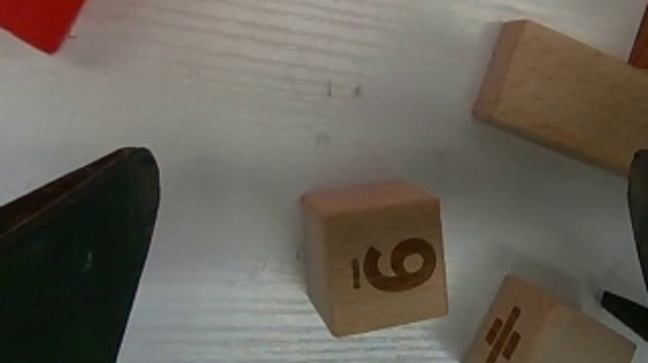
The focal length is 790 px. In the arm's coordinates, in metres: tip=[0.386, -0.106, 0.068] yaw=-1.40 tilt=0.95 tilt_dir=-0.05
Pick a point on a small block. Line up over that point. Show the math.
Small block: at (372, 238)
Where the gripper would land: (326, 184)
Error right in the picture ≈ 0.008 m
Error up in the picture ≈ -0.013 m
Picture right, in the arm's axes = (cos(yaw), sin(yaw)) = (cos(-1.40), sin(-1.40)) = (0.170, -0.985)
Picture up, in the arm's axes = (-sin(yaw), cos(yaw)) = (0.985, 0.170)
Move = error right · picture right + error up · picture up = 0.008 · (0.170, -0.985) + (-0.013) · (0.985, 0.170) = (-0.011, -0.010) m
New position = tip + move = (0.386, -0.106) + (-0.011, -0.010) = (0.375, -0.116) m
Distance to move = √((-0.011)² + (-0.010)²) = 0.015 m
Lined up before moving (within 0.02 m)? 0.015 < 0.02, so yes
